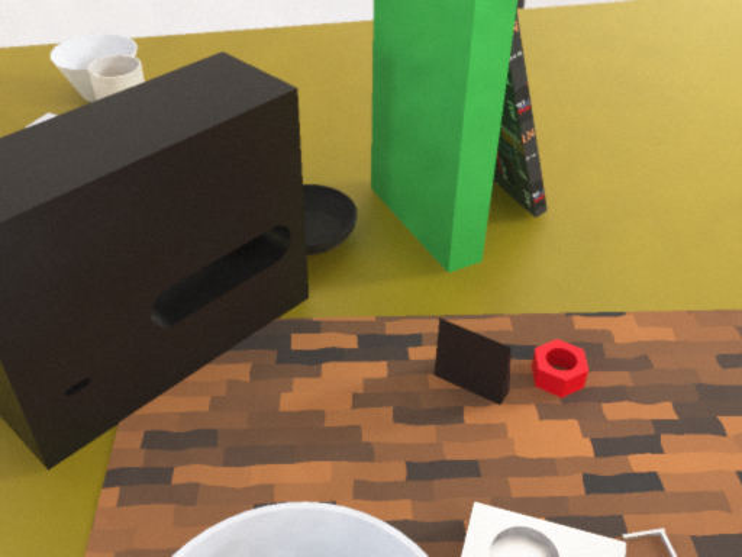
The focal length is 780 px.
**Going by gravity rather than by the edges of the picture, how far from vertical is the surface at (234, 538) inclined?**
Roughly 0°

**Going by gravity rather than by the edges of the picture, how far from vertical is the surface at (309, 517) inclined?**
Roughly 0°

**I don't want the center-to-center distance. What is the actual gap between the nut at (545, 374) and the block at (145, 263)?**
Roughly 16.8 centimetres

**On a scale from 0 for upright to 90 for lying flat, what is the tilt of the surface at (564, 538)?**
Roughly 90°

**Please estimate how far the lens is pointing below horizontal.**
Roughly 41°

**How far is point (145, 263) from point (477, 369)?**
Roughly 21.2 centimetres

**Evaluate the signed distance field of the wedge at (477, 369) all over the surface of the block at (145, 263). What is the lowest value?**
Roughly 11.5 centimetres

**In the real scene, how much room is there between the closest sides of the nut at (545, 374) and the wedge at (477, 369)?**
Roughly 1.8 centimetres

